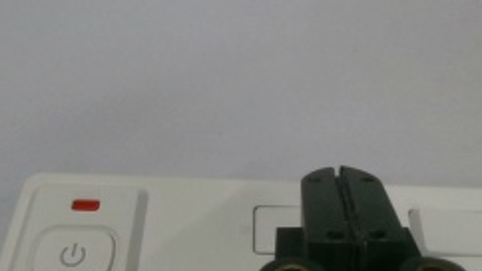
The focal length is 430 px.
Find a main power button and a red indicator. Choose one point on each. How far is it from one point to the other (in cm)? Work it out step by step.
Main power button: pixel (74, 248), depth ≈ 10.4 cm
Red indicator: pixel (82, 204), depth ≈ 11.0 cm
Offset in the image plane ≈ 1.0 cm
Depth offset = 11.0 - 10.4 = 0.6 cm
Straight-line distance = √(offset in the image plane² + depth offset²) = √(1.0² + 0.6²) = 1.2 cm
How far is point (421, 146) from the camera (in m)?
0.168
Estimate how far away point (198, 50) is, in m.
0.179
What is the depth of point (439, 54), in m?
0.196
